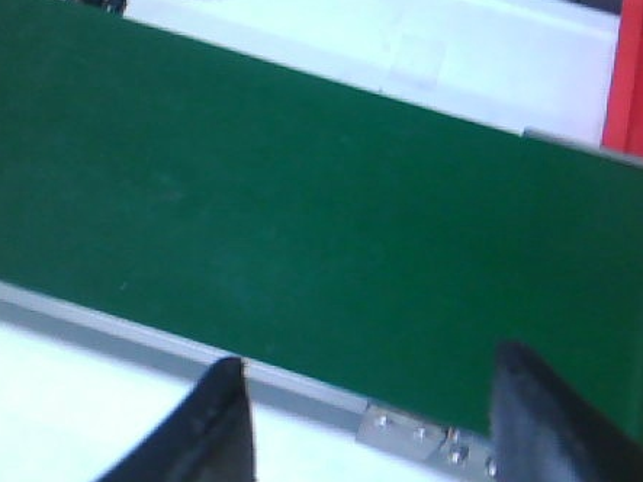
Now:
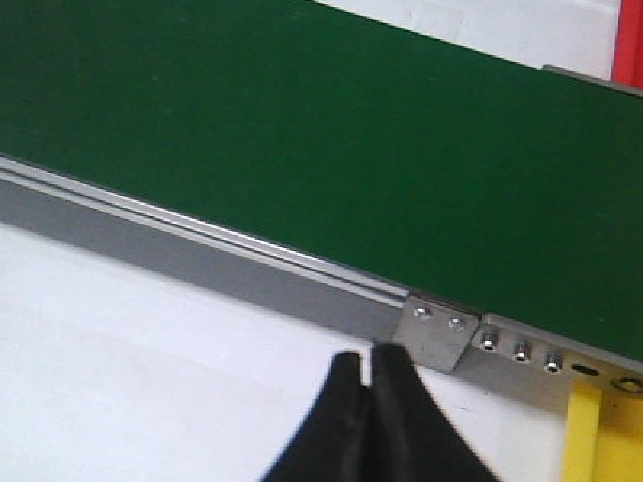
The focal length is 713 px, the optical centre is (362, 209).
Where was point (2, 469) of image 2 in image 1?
out of view
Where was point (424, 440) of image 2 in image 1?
on the gripper
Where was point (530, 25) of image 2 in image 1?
[519, 57]
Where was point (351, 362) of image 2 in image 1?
on the gripper
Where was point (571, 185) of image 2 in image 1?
[553, 269]
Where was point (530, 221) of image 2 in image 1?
[507, 314]
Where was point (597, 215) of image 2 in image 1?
[581, 305]
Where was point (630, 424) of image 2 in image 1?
out of view
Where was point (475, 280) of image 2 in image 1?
[444, 388]
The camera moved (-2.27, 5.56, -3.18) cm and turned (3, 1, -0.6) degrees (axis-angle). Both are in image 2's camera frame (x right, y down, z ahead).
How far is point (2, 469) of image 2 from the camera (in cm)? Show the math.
Same point in image 1: out of view, so can't triangulate
Depth by eye ≈ 32.0 cm
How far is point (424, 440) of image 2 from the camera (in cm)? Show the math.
Same point in image 1: it moves with the camera, so can't triangulate
Depth by eye ≈ 8.3 cm
